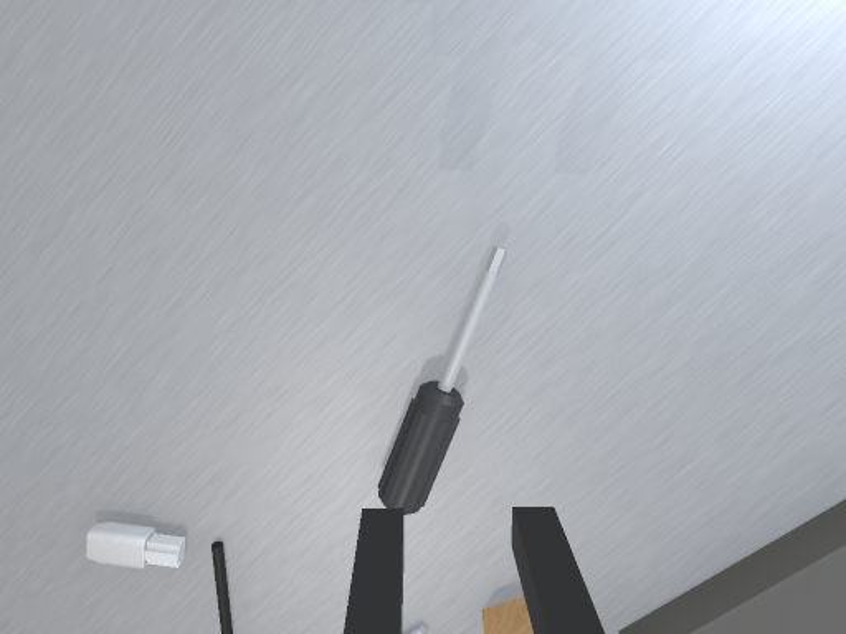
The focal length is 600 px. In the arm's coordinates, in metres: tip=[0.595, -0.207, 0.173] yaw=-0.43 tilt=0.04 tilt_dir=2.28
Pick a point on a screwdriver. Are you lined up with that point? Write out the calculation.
Screwdriver: pixel (433, 415)
Where the gripper would land: (449, 379)
Error right in the picture ≈ -0.006 m
Error up in the picture ≈ -0.013 m
Picture right, in the arm's axes = (cos(yaw), sin(yaw)) = (cos(-0.43), sin(-0.43)) = (0.909, -0.417)
Picture up, in the arm's axes = (-sin(yaw), cos(yaw)) = (0.417, 0.909)
Move = error right * picture right + error up * picture up = -0.006 * (0.909, -0.417) + (-0.013) * (0.417, 0.909) = (-0.011, -0.009) m
Goal = tip + move = (0.595, -0.207) + (-0.011, -0.009) = (0.584, -0.216) m
Distance to move = sqrt((-0.011)^2 + (-0.009)^2) = 0.014 m
Lined up (within 0.02 m)? 0.014 < 0.02, so yes
